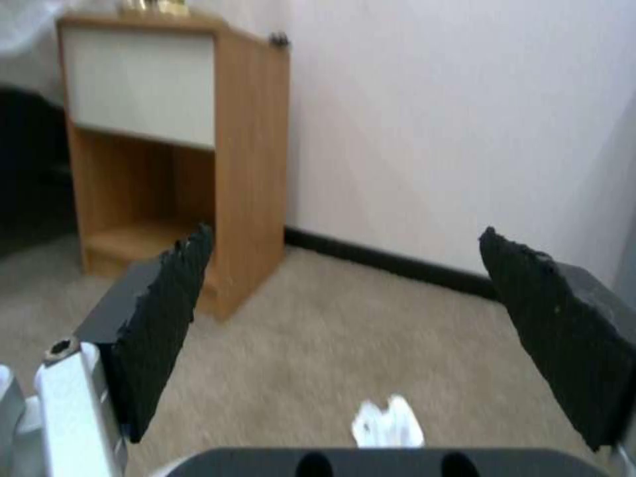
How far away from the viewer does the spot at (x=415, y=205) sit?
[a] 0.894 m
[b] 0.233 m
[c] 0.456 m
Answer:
[a] 0.894 m
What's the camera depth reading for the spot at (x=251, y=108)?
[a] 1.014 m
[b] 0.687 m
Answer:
[b] 0.687 m
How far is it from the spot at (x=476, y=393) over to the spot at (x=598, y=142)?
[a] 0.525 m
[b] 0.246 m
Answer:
[a] 0.525 m
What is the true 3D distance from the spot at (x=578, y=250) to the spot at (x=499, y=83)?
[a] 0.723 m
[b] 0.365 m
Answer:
[b] 0.365 m
